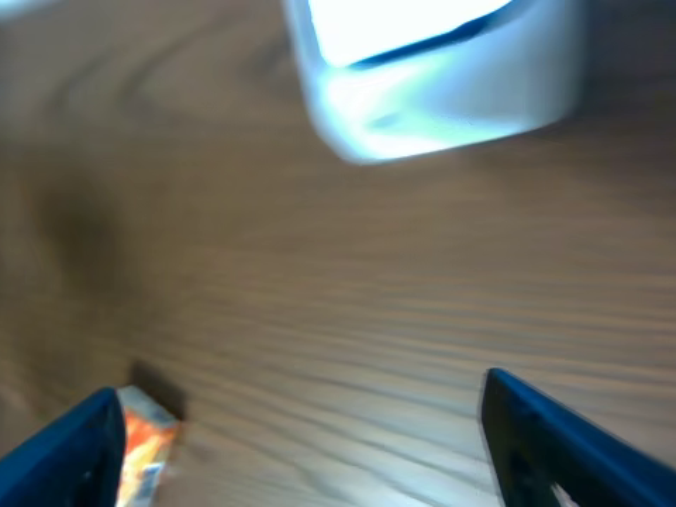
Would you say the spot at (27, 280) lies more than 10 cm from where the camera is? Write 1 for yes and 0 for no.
1
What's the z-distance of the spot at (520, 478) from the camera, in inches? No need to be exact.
3 in.
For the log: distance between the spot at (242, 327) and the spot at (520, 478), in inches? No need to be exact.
9 in.
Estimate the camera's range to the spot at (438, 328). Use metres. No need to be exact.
0.23 m.
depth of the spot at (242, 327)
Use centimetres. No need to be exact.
27 cm.
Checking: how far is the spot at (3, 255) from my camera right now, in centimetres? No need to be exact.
37 cm.
